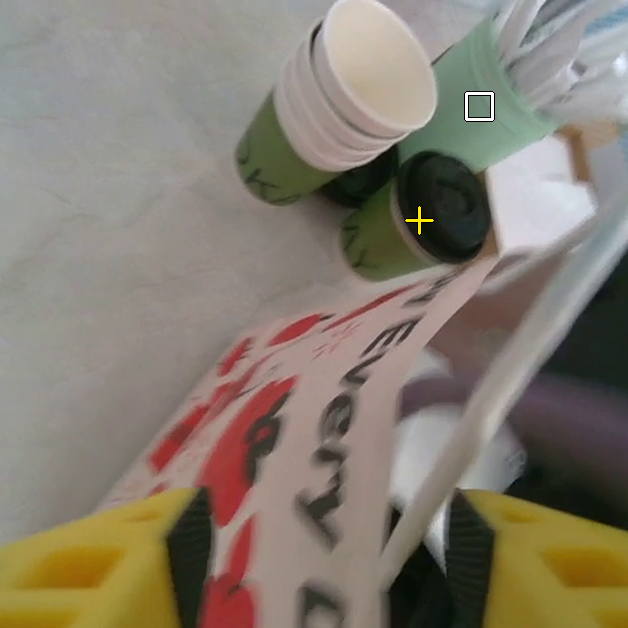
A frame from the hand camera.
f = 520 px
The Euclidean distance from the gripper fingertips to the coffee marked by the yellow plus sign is 12 in.
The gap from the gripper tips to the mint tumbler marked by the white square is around 16 in.
